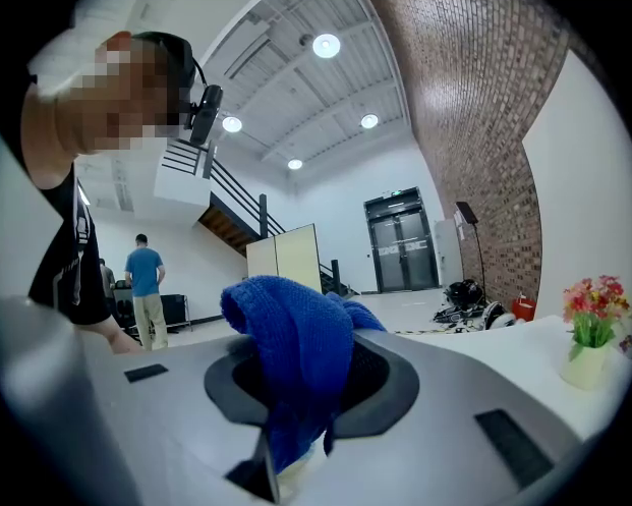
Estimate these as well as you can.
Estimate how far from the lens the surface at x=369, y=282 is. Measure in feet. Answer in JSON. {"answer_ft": 17.6}
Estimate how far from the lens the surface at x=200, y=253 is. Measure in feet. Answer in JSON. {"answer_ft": 12.3}
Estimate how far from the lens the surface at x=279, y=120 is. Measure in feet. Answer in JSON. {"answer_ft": 14.2}
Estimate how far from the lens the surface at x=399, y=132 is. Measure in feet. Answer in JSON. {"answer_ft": 14.8}
